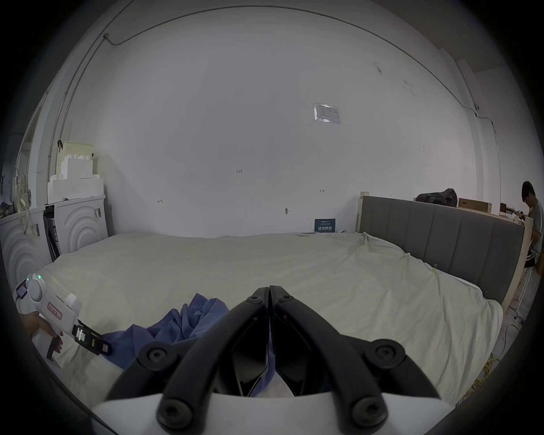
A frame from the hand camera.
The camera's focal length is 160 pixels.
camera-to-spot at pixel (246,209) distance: 1130 mm
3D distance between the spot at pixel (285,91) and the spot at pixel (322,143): 503 mm
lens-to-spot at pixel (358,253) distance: 721 mm
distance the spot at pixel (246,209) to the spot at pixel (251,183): 191 mm
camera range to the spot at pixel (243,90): 961 mm
